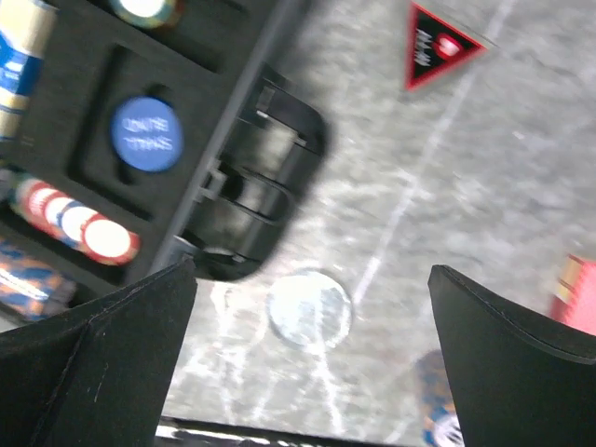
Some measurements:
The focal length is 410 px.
As for pixel <16, 234> and pixel <201, 400>, the farther away is pixel <201, 400>.
In camera coordinates, pixel <350, 188> has a depth of 293 millimetres.
The distance from the camera to pixel <274, 265> is 314 millimetres.
Of pixel <159, 301> and pixel <494, 47>, the one in front from the camera's view is pixel <159, 301>.
Pixel <570, 207> lies at roughly 268 millimetres from the camera.
The distance of pixel <274, 265> from pixel <494, 47> is about 218 millimetres.
